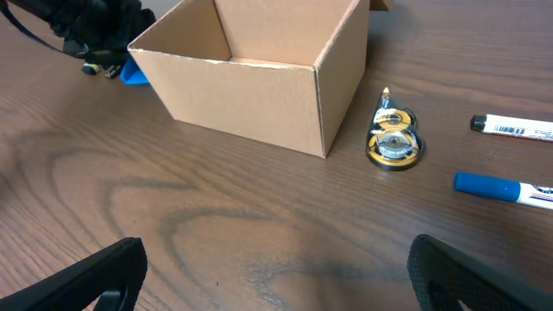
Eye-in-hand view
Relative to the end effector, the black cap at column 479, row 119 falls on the right.
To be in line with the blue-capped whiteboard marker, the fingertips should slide 15.4 centimeters right.
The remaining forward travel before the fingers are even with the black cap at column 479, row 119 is 15.9 centimeters.
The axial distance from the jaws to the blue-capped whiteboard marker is 10.4 centimeters.
